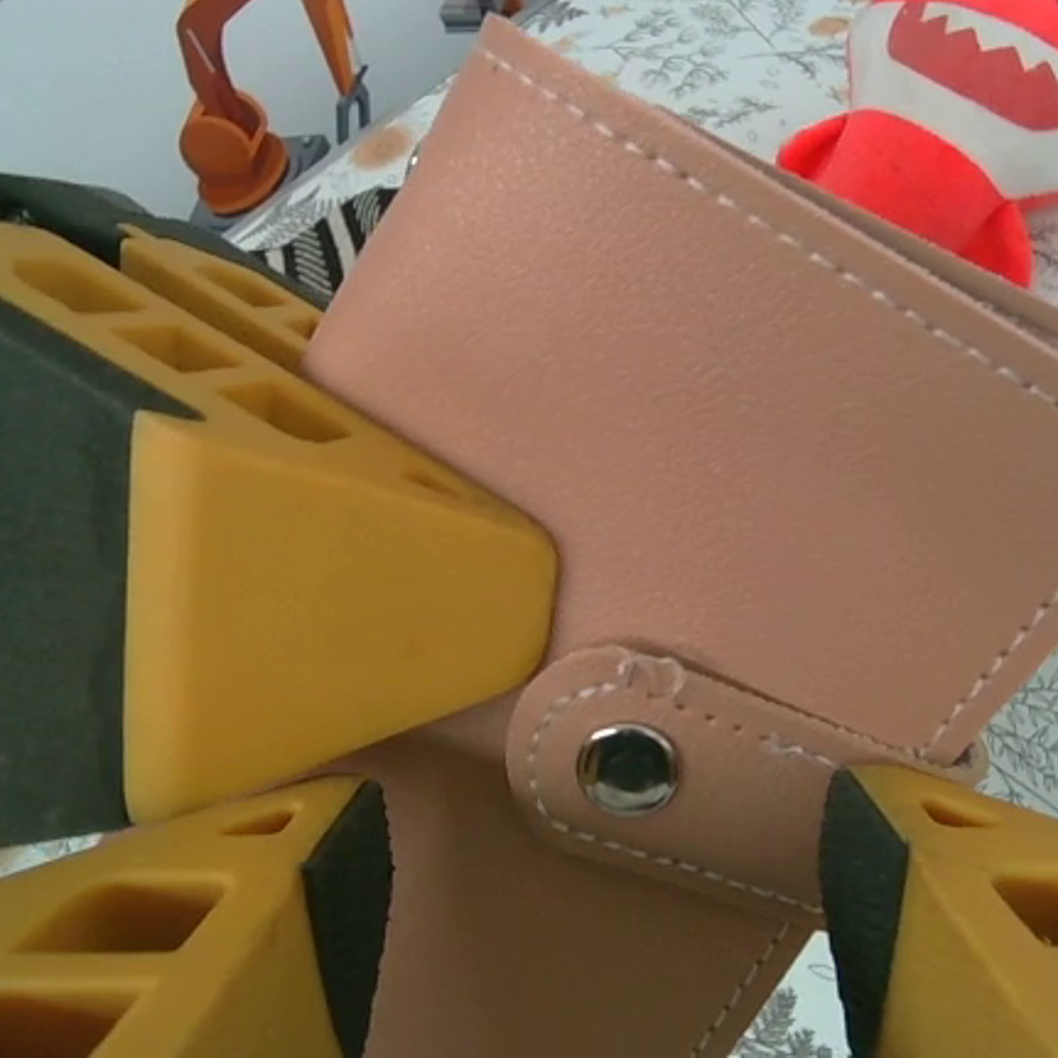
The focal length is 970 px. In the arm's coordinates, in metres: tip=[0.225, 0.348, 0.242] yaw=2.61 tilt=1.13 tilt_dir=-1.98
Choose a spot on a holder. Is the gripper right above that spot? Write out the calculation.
Holder: pixel (745, 396)
Where the gripper would land: (607, 819)
Gap right in the picture ≈ 0.020 m
Gap up in the picture ≈ 0.028 m
Picture right, in the arm's axes = (cos(yaw), sin(yaw)) = (cos(2.61), sin(2.61)) = (-0.862, 0.507)
Picture up, in the arm's axes = (-sin(yaw), cos(yaw)) = (-0.507, -0.862)
Move = gap right * picture right + gap up * picture up = 0.020 * (-0.862, 0.507) + 0.028 * (-0.507, -0.862) = (-0.031, -0.014) m
New position = tip + move = (0.225, 0.348) + (-0.031, -0.014) = (0.194, 0.334) m
Length of the move = sqrt((-0.031)^2 + (-0.014)^2) = 0.034 m
Lined up (within 0.02 m)? 0.034 >= 0.02, so no
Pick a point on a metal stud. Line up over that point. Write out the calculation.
Metal stud: pixel (627, 767)
Where the gripper would land: (607, 819)
Gap right in the picture ≈ 0.004 m
Gap up in the picture ≈ 0.003 m
Picture right, in the arm's axes = (cos(yaw), sin(yaw)) = (cos(2.61), sin(2.61)) = (-0.862, 0.507)
Picture up, in the arm's axes = (-sin(yaw), cos(yaw)) = (-0.507, -0.862)
Move = gap right * picture right + gap up * picture up = 0.004 * (-0.862, 0.507) + 0.003 * (-0.507, -0.862) = (-0.005, -0.001) m
New position = tip + move = (0.225, 0.348) + (-0.005, -0.001) = (0.220, 0.347) m
Length of the move = sqrt((-0.005)^2 + (-0.001)^2) = 0.005 m
Lined up already (within 0.02 m)? 0.005 < 0.02, so yes
